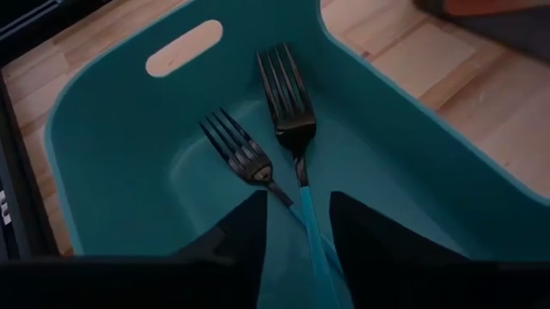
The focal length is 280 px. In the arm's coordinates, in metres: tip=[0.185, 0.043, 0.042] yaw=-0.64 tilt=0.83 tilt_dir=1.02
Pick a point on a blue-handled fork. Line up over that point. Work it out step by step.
Blue-handled fork: at (292, 129)
Going straight down, the gripper lands at: (303, 220)
Offset right in the picture ≈ -0.004 m
Offset up in the picture ≈ 0.053 m
Picture right, in the arm's axes = (cos(yaw), sin(yaw)) = (cos(-0.64), sin(-0.64)) = (0.802, -0.597)
Picture up, in the arm's axes = (-sin(yaw), cos(yaw)) = (0.597, 0.802)
Move = offset right · picture right + offset up · picture up = -0.004 · (0.802, -0.597) + 0.053 · (0.597, 0.802) = (0.028, 0.045) m
New position = tip + move = (0.185, 0.043) + (0.028, 0.045) = (0.213, 0.088) m
Length of the move = √(0.028² + 0.045²) = 0.053 m
Lined up before the move (within 0.02 m)? 0.053 ≥ 0.02, so no
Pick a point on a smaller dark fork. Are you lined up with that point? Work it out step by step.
Smaller dark fork: at (241, 154)
Going straight down, the gripper lands at: (303, 220)
Offset right in the picture ≈ -0.037 m
Offset up in the picture ≈ 0.048 m
Picture right, in the arm's axes = (cos(yaw), sin(yaw)) = (cos(-0.64), sin(-0.64)) = (0.802, -0.597)
Picture up, in the arm's axes = (-sin(yaw), cos(yaw)) = (0.597, 0.802)
Move = offset right · picture right + offset up · picture up = -0.037 · (0.802, -0.597) + 0.048 · (0.597, 0.802) = (-0.001, 0.061) m
New position = tip + move = (0.185, 0.043) + (-0.001, 0.061) = (0.184, 0.104) m
Length of the move = √((-0.001)² + 0.061²) = 0.061 m
Lined up (within 0.02 m)? 0.061 ≥ 0.02, so no
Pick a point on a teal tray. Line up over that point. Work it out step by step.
Teal tray: at (129, 163)
Going straight down, the gripper lands at: (303, 220)
Offset right in the picture ≈ -0.094 m
Offset up in the picture ≈ 0.035 m
Picture right, in the arm's axes = (cos(yaw), sin(yaw)) = (cos(-0.64), sin(-0.64)) = (0.802, -0.597)
Picture up, in the arm's axes = (-sin(yaw), cos(yaw)) = (0.597, 0.802)
Move = offset right · picture right + offset up · picture up = -0.094 · (0.802, -0.597) + 0.035 · (0.597, 0.802) = (-0.054, 0.084) m
New position = tip + move = (0.185, 0.043) + (-0.054, 0.084) = (0.131, 0.127) m
Length of the move = √((-0.054)² + 0.084²) = 0.100 m
Lined up before the move (within 0.02 m)? 0.100 ≥ 0.02, so no
